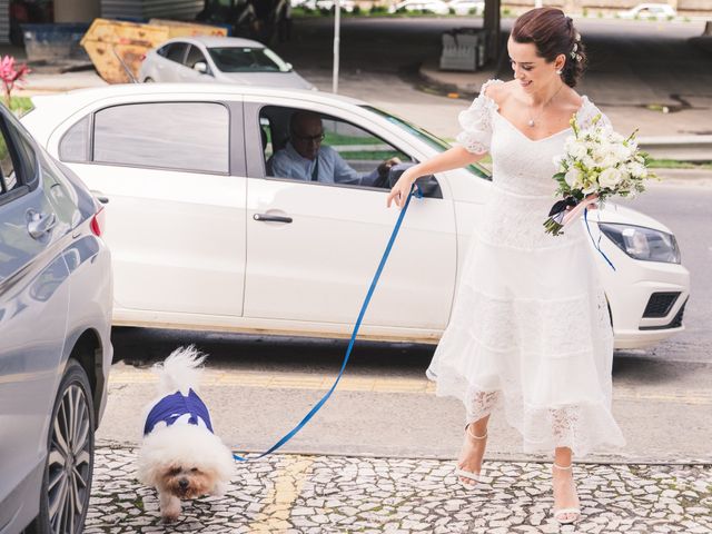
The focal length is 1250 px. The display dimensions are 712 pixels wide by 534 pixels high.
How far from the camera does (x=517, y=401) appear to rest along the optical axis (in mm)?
4949

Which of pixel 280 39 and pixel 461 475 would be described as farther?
pixel 280 39

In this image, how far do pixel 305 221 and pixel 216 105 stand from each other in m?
0.92

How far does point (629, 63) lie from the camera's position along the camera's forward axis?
34.0 m

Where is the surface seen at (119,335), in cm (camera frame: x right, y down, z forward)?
(-158, 46, 832)

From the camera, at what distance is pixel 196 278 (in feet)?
23.2

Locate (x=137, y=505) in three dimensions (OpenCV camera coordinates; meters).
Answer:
(-0.87, 0.95, 4.95)

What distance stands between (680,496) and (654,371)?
109 inches

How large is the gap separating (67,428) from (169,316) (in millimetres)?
2966

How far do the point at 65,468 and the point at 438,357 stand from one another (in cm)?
170

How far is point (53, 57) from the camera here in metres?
30.5

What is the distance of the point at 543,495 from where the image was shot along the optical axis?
515cm

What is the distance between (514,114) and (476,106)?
0.71 feet

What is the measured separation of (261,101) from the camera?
7.27 meters

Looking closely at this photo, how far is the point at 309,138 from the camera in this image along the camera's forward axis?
7445 millimetres

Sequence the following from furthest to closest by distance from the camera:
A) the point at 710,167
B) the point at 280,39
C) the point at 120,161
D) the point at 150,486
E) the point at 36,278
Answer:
1. the point at 280,39
2. the point at 710,167
3. the point at 120,161
4. the point at 150,486
5. the point at 36,278

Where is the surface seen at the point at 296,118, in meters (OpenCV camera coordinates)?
(-0.36, -0.89, 7.48)

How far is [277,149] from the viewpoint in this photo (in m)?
7.42

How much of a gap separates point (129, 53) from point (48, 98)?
18.2 meters

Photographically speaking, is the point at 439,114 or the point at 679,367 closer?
the point at 679,367

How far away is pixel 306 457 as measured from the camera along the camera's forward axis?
220 inches

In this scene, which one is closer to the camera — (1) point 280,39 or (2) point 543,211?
(2) point 543,211

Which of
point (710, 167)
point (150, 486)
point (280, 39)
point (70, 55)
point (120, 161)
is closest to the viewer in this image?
point (150, 486)
